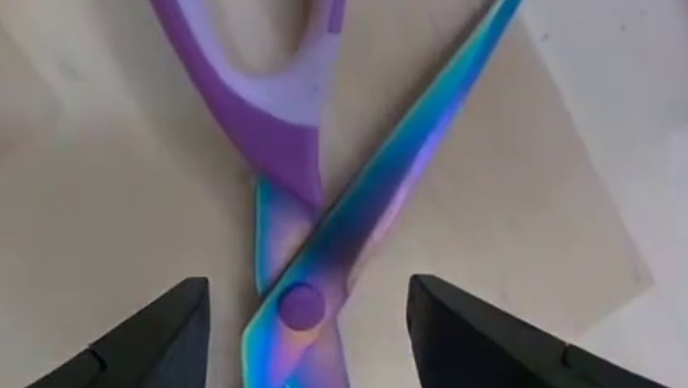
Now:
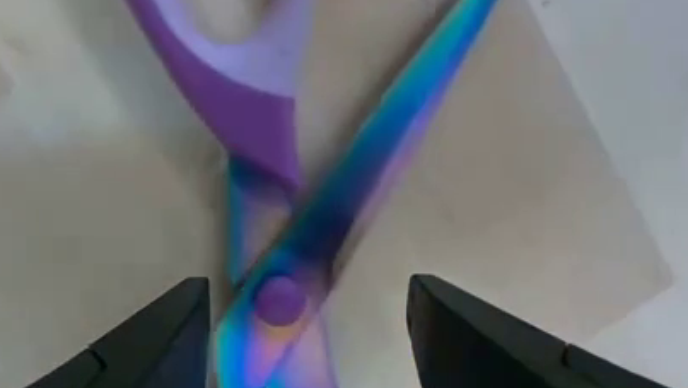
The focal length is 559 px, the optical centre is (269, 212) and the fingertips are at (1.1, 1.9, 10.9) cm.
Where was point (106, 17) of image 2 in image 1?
[144, 43]
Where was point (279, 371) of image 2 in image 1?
[298, 370]
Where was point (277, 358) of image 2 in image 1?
[297, 358]
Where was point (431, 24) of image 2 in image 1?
[440, 58]
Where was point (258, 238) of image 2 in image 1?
[283, 251]
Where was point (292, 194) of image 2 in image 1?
[314, 212]
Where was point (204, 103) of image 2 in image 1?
[237, 131]
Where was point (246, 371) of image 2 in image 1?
[269, 371]
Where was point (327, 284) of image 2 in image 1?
[343, 294]
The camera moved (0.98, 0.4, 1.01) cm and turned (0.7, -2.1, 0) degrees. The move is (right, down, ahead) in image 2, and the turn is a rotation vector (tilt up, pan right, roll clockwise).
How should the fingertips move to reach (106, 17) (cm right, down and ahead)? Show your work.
Match in image 1: (144, 43)
Lens distortion: small
Without the rotation = (144, 43) rotated by (-0.7, 2.1, 0) degrees = (166, 52)
Shift in x = 166 - 106 = 60 px
Pixels from centre = 166 - 269 = -103 px
Depth = (focal length * move right - pixels from centre * move ahead) / shift = (559 * 0.98 - (-103) * 1.01) / 60 = (547.82 - (-104.03)) / 60 = 651.85 / 60 = 10.9 cm
Right of the camera = (x - centre x) * depth / focal length = (106 - 269) * 10.9 / 559 = -3.2 cm
Down from the camera = (y - centre y) * depth / focal length = (17 - 212) * 10.9 / 559 = -3.8 cm
From the fingertips = (right, down, depth) - fingertips = (-3.2, -3.8, 10.9) - (1.1, 1.9, 10.9) = (-4.3, -5.7, 0.0) cm
Between the fingers? no
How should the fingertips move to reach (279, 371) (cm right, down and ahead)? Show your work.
Match in image 1: (298, 370)
Lens distortion: small
Without the rotation = (298, 370) rotated by (-0.7, 2.1, 0) degrees = (319, 378)
Shift in x = 319 - 279 = 40 px
Pixels from centre = 319 - 269 = 50 px
Depth = (focal length * move right - pixels from centre * move ahead) / shift = (559 * 0.98 - 50 * 1.01) / 40 = (547.82 - 50.5) / 40 = 497.32 / 40 = 12.4 cm
Right of the camera = (x - centre x) * depth / focal length = (279 - 269) * 12.4 / 559 = 0.2 cm
Down from the camera = (y - centre y) * depth / focal length = (371 - 212) * 12.4 / 559 = 3.5 cm
From the fingertips = (right, down, depth) - fingertips = (0.2, 3.5, 12.4) - (1.1, 1.9, 10.9) = (-0.9, 1.6, 1.5) cm
Between the fingers? no
